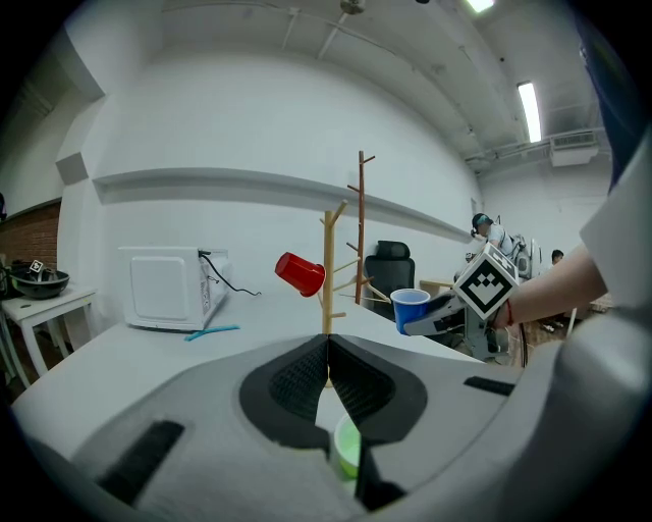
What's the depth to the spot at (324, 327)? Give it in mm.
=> 314
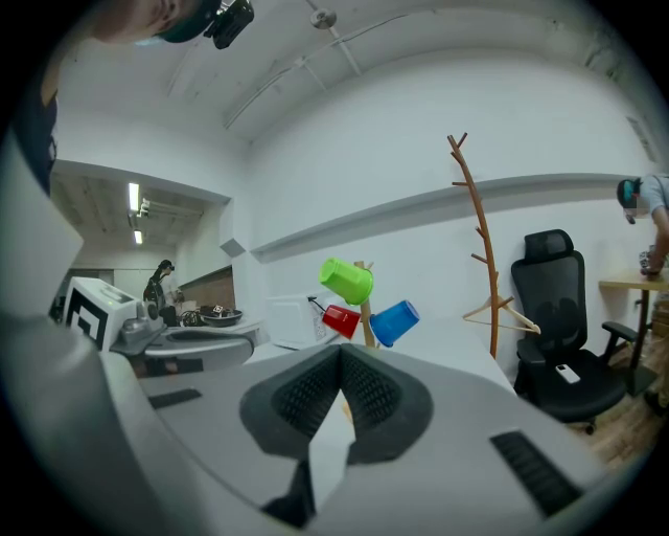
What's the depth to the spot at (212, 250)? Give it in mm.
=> 2303
